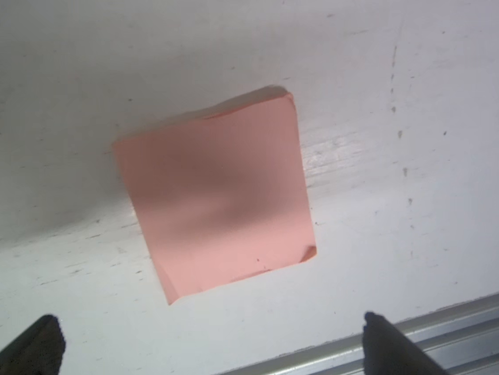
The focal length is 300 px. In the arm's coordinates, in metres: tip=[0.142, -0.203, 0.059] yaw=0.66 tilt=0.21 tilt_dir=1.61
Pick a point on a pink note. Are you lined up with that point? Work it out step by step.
Pink note: at (213, 171)
Where the gripper would land: (206, 242)
Offset right in the image ≈ 0.003 m
Offset up in the image ≈ 0.033 m
Image right, in the arm's axes = (cos(yaw), sin(yaw)) = (cos(0.66), sin(0.66)) = (0.790, 0.613)
Image up, in the arm's axes = (-sin(yaw), cos(yaw)) = (-0.613, 0.790)
Move = offset right × image right + offset up × image up = 0.003 × (0.790, 0.613) + 0.033 × (-0.613, 0.790) = (-0.018, 0.028) m
Goal = tip + move = (0.142, -0.203) + (-0.018, 0.028) = (0.124, -0.175) m
Length of the move = √((-0.018)² + 0.028²) = 0.033 m
Lined up (within 0.02 m)? 0.033 ≥ 0.02, so no
